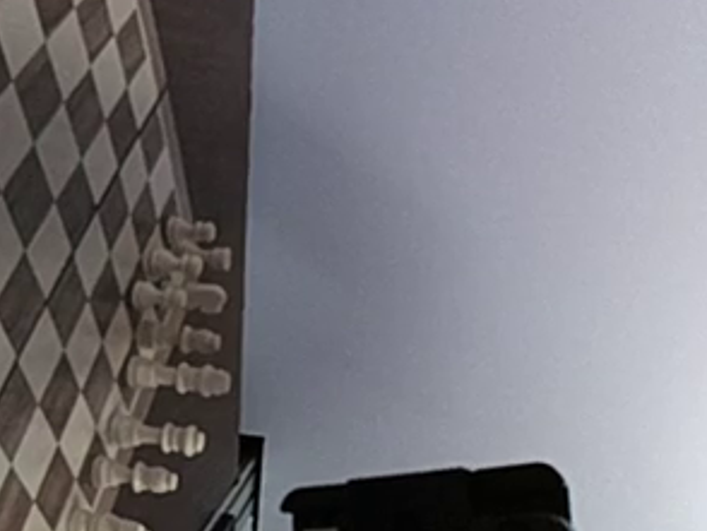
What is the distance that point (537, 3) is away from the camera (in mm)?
750

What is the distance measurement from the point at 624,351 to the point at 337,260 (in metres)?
0.302

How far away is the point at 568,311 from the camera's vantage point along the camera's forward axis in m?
0.784

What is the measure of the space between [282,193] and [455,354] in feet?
0.768

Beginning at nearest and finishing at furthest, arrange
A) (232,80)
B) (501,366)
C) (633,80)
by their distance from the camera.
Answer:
(232,80), (633,80), (501,366)

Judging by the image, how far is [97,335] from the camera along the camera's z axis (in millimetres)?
371

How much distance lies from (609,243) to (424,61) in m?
0.250

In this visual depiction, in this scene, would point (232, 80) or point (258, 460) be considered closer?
point (232, 80)

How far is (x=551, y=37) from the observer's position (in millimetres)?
753

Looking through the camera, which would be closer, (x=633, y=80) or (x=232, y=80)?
(x=232, y=80)

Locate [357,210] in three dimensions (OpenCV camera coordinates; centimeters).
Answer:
(0.4, -5.4, 79.4)

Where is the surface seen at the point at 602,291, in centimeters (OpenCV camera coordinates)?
(24.6, 2.3, 77.7)

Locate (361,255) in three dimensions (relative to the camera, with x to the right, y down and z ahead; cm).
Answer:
(0.8, -0.9, 79.9)

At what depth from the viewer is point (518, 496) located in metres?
0.160

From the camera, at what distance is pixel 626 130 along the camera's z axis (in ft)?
2.478

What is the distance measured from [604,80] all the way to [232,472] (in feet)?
1.729

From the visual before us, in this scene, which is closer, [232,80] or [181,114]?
[181,114]

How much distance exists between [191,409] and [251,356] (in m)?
0.209

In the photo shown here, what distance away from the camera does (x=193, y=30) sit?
22.01 inches

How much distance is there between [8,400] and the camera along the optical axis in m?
0.289

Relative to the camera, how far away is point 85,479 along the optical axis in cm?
36.6

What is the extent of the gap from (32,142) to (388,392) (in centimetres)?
57.2

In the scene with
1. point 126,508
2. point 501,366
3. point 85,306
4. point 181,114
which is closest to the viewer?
point 85,306
